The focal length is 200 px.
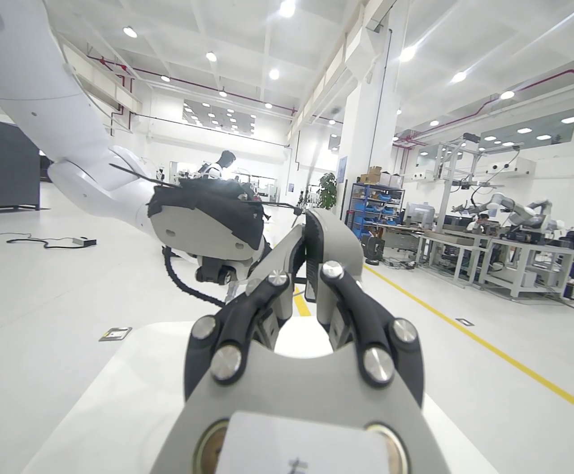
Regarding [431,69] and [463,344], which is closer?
[463,344]

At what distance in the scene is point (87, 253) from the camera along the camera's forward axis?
95.98 inches

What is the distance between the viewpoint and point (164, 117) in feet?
23.444

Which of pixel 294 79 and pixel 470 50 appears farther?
pixel 294 79

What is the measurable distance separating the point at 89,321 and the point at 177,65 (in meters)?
7.977

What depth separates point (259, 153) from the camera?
307.35 inches

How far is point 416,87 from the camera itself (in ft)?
18.273

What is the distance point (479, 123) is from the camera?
5825mm

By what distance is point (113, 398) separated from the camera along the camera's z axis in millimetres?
317

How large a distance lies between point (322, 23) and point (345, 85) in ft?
4.873

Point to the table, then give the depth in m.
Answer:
(148, 358), 0.399 m

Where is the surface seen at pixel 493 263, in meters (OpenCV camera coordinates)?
(2.980, 0.649, 3.143)

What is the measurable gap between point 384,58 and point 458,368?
6469mm

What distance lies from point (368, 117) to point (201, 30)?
474.8cm

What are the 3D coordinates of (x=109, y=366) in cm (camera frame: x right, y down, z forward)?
(-36.0, 26.7, 36.8)

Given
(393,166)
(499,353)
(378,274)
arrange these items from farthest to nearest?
(393,166), (378,274), (499,353)

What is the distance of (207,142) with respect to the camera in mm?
7379

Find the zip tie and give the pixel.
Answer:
[280, 204]

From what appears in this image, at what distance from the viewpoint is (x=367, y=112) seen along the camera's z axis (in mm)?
5351
